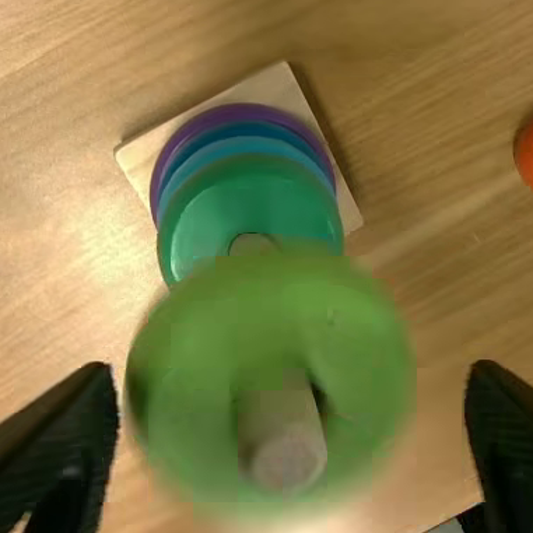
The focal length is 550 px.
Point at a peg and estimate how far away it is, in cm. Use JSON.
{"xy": [286, 456], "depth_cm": 7.7}
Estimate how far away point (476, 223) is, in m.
0.28
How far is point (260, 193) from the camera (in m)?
0.17
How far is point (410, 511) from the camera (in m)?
0.33
